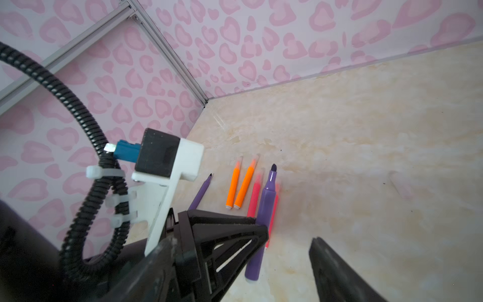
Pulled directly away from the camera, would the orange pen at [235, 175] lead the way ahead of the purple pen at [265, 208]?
Yes.
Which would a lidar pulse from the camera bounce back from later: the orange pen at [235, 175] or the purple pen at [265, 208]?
The orange pen.
